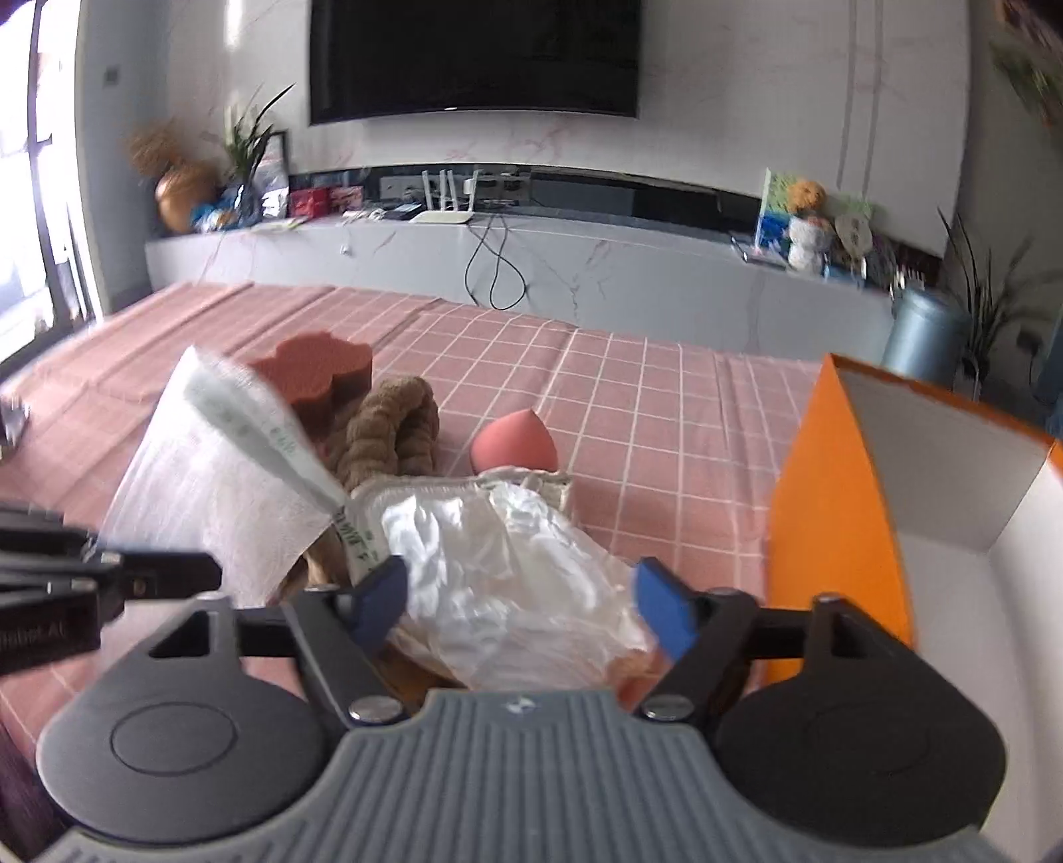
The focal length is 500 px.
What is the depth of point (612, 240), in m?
1.335
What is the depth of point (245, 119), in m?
1.600
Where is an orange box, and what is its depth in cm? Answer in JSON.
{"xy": [917, 504], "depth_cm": 25.9}
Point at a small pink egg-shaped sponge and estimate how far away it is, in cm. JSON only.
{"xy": [518, 439], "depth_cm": 29.8}
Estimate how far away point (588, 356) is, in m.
0.489
